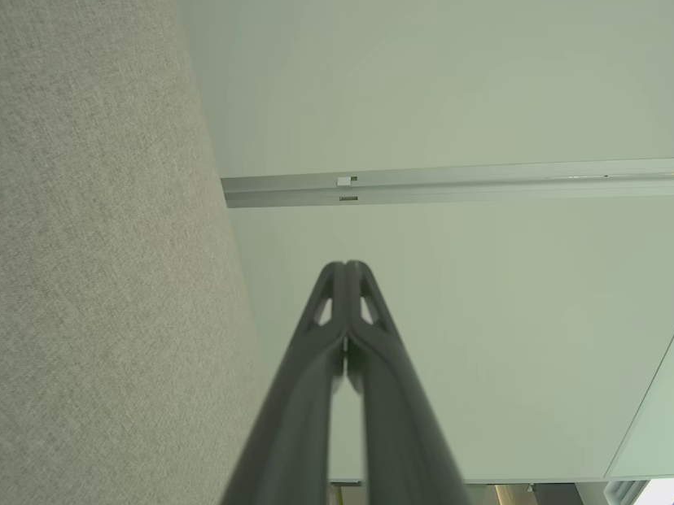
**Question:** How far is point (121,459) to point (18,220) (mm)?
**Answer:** 143 mm

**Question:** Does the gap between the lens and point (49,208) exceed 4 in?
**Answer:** yes

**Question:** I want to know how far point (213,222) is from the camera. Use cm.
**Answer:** 37.9 cm

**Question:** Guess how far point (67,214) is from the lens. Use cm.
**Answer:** 18.7 cm

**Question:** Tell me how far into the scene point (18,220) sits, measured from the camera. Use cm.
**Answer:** 15.9 cm

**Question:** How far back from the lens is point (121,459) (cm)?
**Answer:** 21.9 cm

